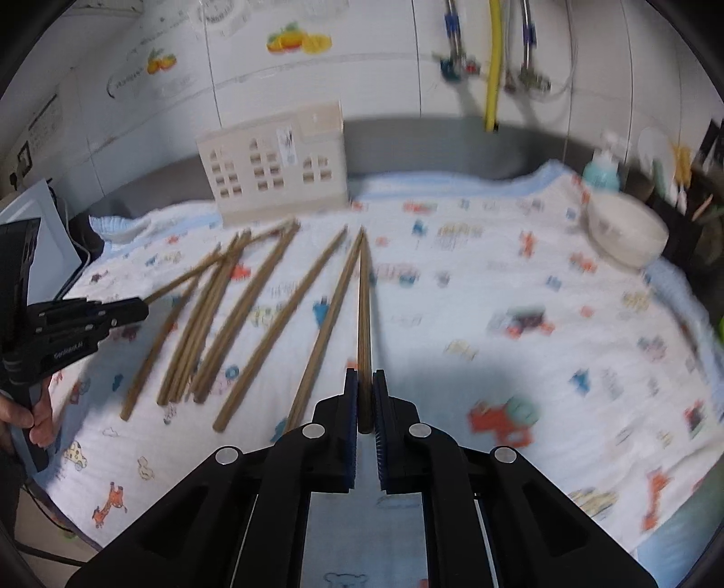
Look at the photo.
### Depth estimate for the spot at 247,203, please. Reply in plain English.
33.5 centimetres, roughly.

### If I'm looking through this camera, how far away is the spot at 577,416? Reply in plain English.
The depth is 12.8 centimetres.

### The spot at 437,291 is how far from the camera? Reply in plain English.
About 22.4 centimetres.

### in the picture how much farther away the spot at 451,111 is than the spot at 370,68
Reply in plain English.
Around 5.2 centimetres, I think.

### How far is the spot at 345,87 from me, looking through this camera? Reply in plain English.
That's 33.1 centimetres.

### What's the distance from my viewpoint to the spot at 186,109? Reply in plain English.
That's 30.8 centimetres.

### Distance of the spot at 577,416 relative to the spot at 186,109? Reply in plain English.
Close to 61.8 centimetres.

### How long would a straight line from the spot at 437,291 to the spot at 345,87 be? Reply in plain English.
About 35.4 centimetres, straight-line.

